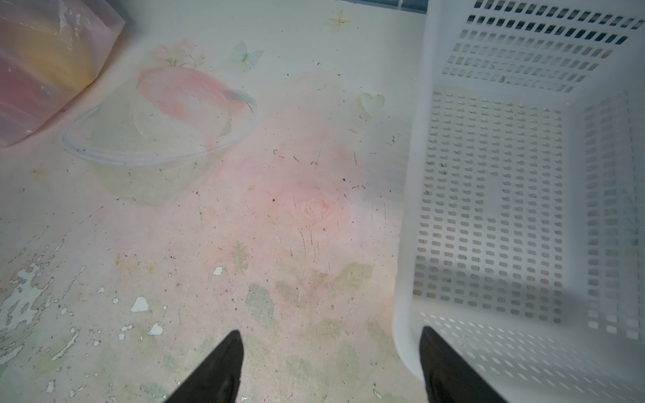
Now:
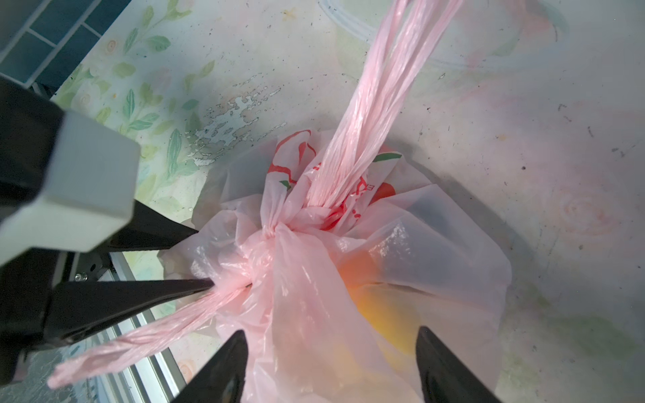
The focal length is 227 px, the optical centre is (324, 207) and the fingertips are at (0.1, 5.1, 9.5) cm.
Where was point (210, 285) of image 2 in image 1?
out of view
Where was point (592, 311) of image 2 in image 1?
[346, 262]
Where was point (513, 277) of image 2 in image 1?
[302, 272]
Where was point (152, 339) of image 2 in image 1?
out of view
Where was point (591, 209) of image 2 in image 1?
[317, 204]
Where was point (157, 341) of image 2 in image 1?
out of view
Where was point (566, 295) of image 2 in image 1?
[331, 262]
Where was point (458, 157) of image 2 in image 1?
[233, 215]
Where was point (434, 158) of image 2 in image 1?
[218, 225]
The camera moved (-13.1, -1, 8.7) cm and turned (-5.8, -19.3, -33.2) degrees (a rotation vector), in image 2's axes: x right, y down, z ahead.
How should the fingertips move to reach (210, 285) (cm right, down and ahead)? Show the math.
In image 1: out of view, so can't triangulate
Depth by eye ≈ 16.6 cm
Right of the camera ≈ -8.4 cm
Down from the camera ≈ 5.3 cm
Offset = (right, down, depth) - fingertips = (-8.4, 5.3, 16.6) - (0.1, 5.1, 9.5) = (-8.5, 0.2, 7.1) cm
Between the fingers? no
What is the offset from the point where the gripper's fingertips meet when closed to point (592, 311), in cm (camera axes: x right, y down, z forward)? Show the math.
In image 1: (346, 262)
Lens distortion: small
Corrected for the turn = (346, 262) rotated by (5.8, 19.3, 33.2) degrees = (393, 268)
Parallax in x = 393 - 592 = -199 px
Pixels from centre = 393 - 324 = 69 px
Depth = (focal length × move right - pixels from centre × move ahead) / parallax = (227 × (-13.1) - 69 × 8.7) / (-199) = (-2973.7 - 600.3) / (-199) = -3574 / (-199) = 18.0 cm
Right of the camera ≈ 21.4 cm
Down from the camera ≈ 7.6 cm
Offset = (right, down, depth) - fingertips = (21.4, 7.6, 18.0) - (0.1, 5.1, 9.5) = (21.3, 2.5, 8.5) cm
Between the fingers? no
